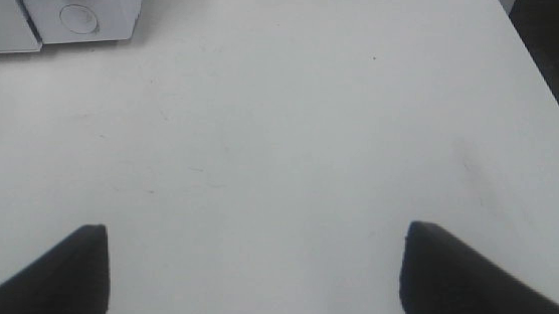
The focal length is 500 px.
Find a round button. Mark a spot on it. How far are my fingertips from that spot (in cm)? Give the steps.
Where the fingertips would meet: at (255, 260), depth ~ 12.0 cm
Round button: at (77, 18), depth ~ 50.1 cm
Forward = object depth - fingertip depth = 50.1 - 12.0 = 38.1 cm
Right of the fingertips ~ -17.6 cm
Down from the fingertips ~ -14.1 cm
Total distance = sqrt(forward**2 + right**2 + down**2) = sqrt(38.1**2 + (-17.6)**2 + (-14.1)**2) = 44.3 cm
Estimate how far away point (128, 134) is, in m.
0.460
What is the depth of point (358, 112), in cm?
46.4
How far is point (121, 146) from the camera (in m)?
0.452
